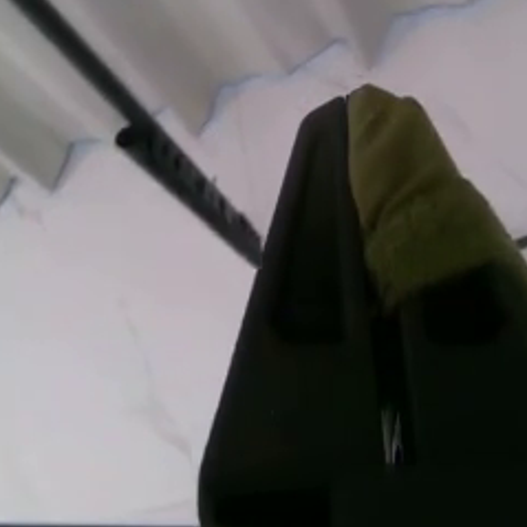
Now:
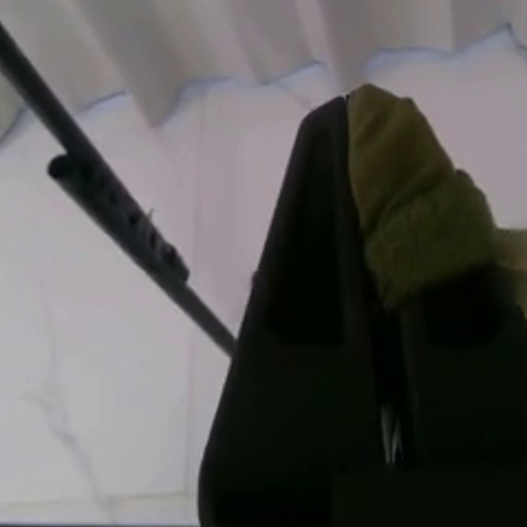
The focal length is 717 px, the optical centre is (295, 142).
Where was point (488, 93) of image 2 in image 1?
[509, 32]
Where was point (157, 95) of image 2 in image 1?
[194, 105]
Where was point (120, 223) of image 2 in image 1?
[187, 188]
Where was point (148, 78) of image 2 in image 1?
[181, 90]
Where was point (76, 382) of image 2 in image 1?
[175, 388]
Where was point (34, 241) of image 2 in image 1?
[106, 268]
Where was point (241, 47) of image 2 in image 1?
[262, 41]
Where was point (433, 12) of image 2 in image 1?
out of view
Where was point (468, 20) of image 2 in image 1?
out of view
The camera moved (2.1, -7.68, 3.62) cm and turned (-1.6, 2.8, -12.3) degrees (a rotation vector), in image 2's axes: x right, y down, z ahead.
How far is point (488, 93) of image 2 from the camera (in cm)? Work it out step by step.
Match in image 1: (509, 32)
Lens distortion: small
Corrected for the turn = (509, 32) rotated by (1.6, -2.8, 12.3) degrees = (493, 57)
Shift in y = 57 - 93 = -36 px
Pixels from centre = 57 - 142 = -85 px
Depth = (focal length · move down - pixels from centre · move ahead) / shift = (717 · (-7.68) - (-85) · 3.62) / (-36) = (-5506.56 - (-307.7)) / (-36) = -5198.86 / (-36) = 144.4 cm
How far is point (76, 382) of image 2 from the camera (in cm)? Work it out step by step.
Match in image 1: (175, 388)
Lens distortion: small
Corrected for the turn = (175, 388) rotated by (1.6, -2.8, 12.3) degrees = (92, 334)
Shift in y = 334 - 382 = -48 px
Pixels from centre = 334 - 142 = 192 px
Depth = (focal length · move down - pixels from centre · move ahead) / shift = (717 · (-7.68) - 192 · 3.62) / (-48) = (-5506.56 - 695.04) / (-48) = -6201.6 / (-48) = 129.2 cm
